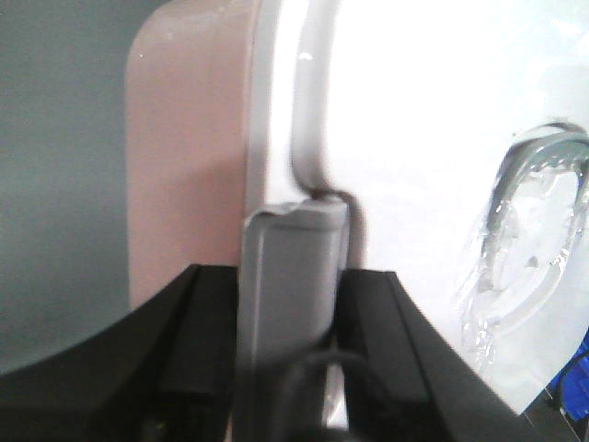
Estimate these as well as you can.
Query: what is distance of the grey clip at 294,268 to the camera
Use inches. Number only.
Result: 4
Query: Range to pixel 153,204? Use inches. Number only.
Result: 5
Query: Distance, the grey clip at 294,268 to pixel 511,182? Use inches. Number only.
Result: 4
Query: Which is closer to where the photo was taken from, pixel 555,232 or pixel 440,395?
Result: pixel 440,395
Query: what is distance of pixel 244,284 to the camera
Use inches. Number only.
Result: 4
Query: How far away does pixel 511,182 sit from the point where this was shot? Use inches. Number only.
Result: 6
